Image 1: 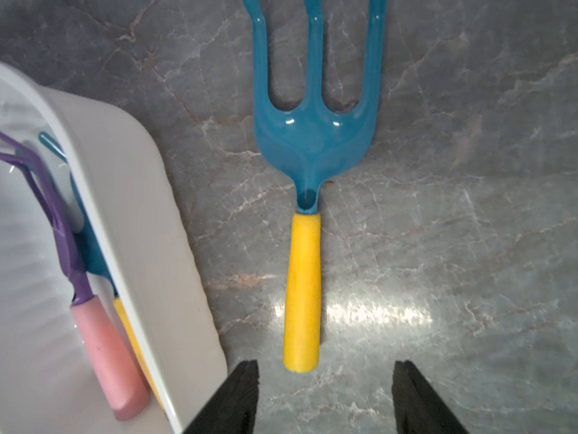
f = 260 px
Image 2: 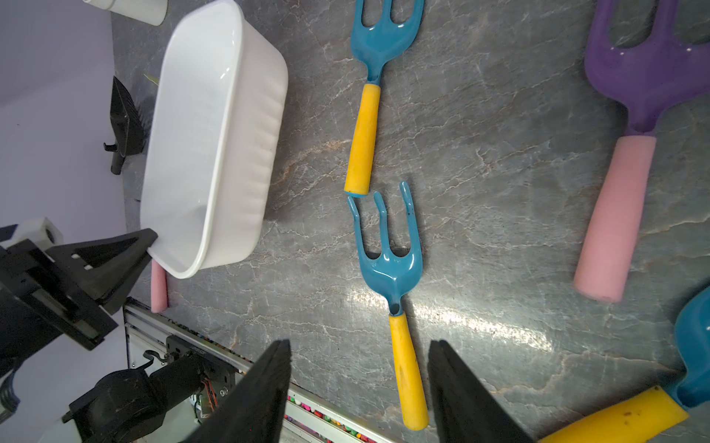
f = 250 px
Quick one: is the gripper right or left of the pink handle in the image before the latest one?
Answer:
Right
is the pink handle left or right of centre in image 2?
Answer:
Right
